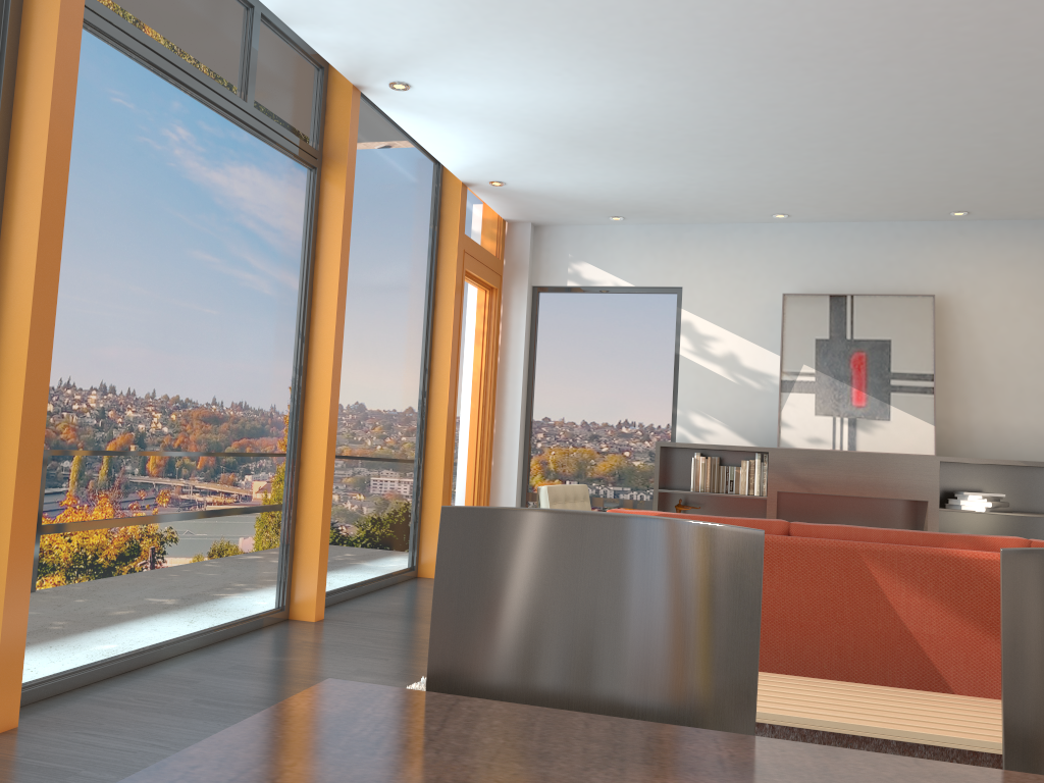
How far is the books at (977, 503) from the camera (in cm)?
692.5
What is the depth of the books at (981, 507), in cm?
692.2
